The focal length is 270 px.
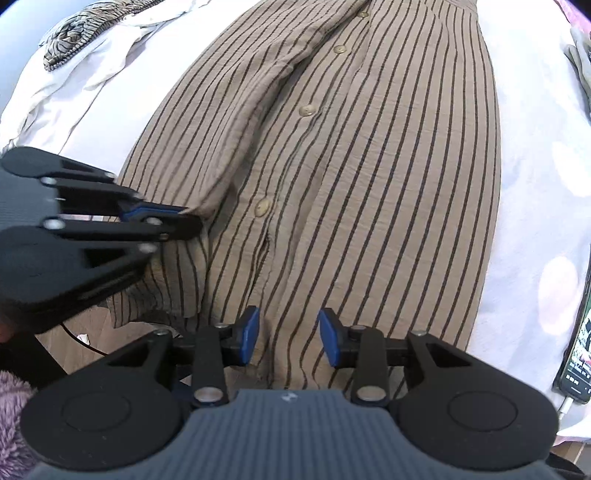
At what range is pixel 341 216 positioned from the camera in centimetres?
16.6

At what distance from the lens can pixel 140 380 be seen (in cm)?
5.8

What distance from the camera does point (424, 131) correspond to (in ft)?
0.547

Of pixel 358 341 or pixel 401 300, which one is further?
pixel 401 300

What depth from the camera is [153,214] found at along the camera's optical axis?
0.463ft

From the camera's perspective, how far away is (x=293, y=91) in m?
0.201

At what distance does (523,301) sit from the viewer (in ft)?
0.456

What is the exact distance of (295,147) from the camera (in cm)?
18.4

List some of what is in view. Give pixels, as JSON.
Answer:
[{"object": "white shirt", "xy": [92, 81]}]

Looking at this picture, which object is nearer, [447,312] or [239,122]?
[447,312]

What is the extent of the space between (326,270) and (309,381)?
0.068 m

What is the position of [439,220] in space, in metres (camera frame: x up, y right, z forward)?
(0.018, 0.092, 0.152)

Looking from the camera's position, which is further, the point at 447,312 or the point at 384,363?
the point at 447,312

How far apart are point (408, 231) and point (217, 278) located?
126 mm

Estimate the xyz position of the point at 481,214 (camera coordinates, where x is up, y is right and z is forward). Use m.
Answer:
(0.023, 0.126, 0.148)

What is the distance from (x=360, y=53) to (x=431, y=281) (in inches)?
8.26

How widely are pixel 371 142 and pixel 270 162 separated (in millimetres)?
72

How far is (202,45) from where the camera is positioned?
0.250m
